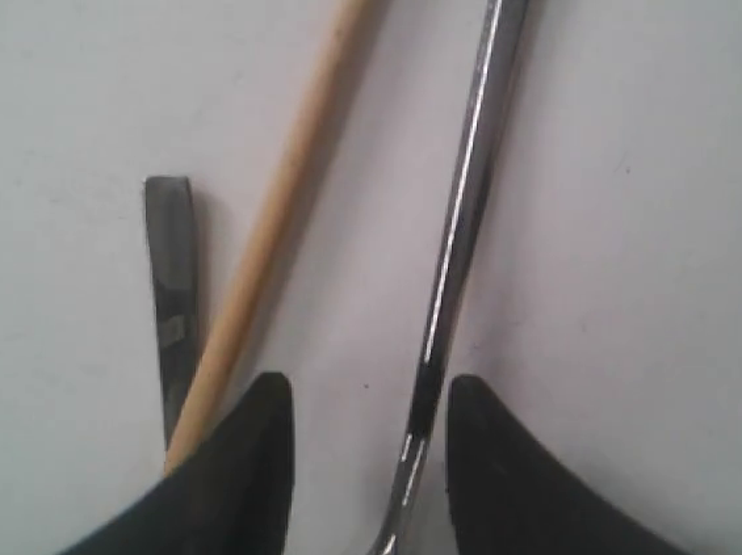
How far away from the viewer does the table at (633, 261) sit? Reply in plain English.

Close to 14 cm.

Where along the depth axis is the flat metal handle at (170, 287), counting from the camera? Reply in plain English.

14 cm or so.

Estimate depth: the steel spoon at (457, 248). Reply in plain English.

Approximately 14 cm.

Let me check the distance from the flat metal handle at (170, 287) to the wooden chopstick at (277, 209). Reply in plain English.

It's about 3 cm.

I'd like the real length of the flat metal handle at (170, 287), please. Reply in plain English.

Probably 5 cm.

